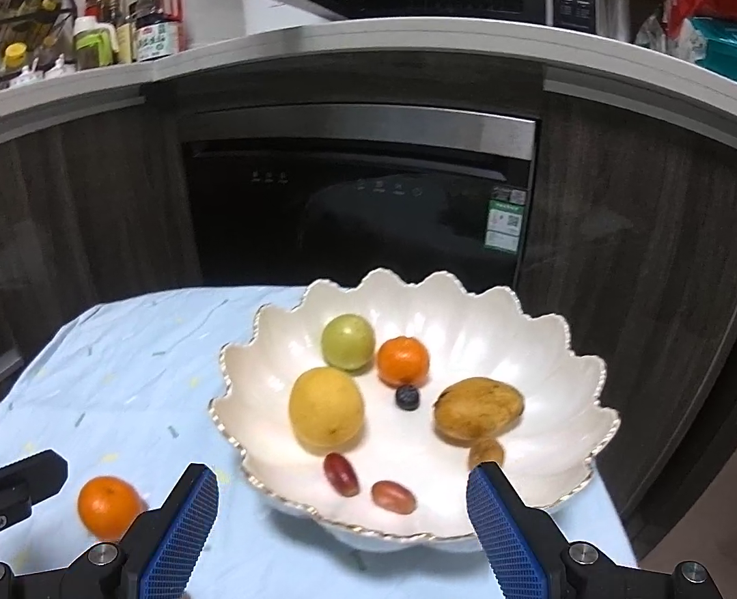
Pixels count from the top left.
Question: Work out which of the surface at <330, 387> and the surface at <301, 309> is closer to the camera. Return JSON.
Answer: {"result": "surface at <330, 387>"}

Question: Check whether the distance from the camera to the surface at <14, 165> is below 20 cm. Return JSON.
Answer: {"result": false}

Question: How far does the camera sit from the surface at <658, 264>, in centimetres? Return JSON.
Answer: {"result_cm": 44.0}

